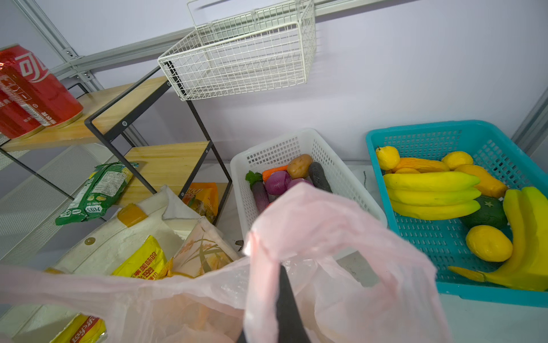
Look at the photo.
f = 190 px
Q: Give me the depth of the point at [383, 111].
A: ~19.1 inches.
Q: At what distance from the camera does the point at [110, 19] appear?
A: ~19.2 inches.
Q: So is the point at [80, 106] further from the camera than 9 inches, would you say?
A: Yes.
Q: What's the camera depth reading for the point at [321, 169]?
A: ~20.2 inches.
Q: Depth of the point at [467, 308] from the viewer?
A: ~12.6 inches.
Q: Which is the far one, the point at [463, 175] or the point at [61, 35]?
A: The point at [61, 35].
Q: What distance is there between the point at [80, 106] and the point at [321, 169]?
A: ~20.6 inches.
